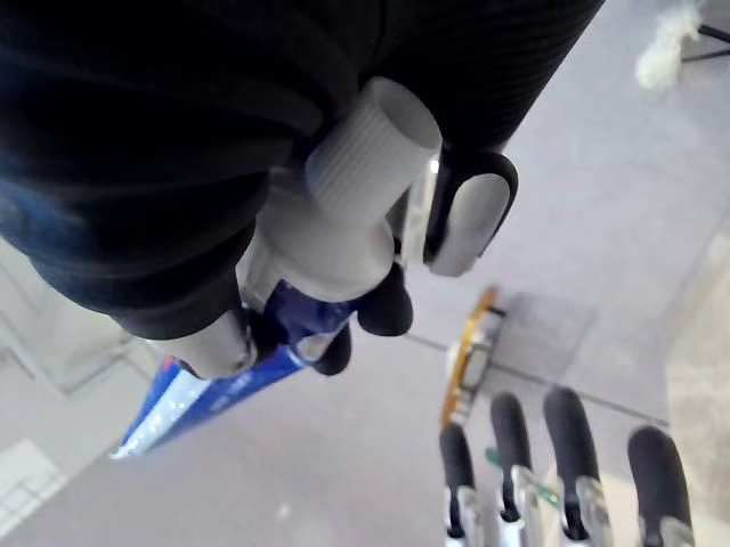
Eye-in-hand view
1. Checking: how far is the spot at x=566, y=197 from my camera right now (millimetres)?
490
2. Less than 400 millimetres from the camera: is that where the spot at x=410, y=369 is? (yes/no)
No.
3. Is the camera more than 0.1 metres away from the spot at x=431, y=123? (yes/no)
No.
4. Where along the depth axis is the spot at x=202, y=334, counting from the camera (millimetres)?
81
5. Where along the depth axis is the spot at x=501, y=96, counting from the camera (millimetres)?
74
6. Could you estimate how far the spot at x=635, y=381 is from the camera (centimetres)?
57.9
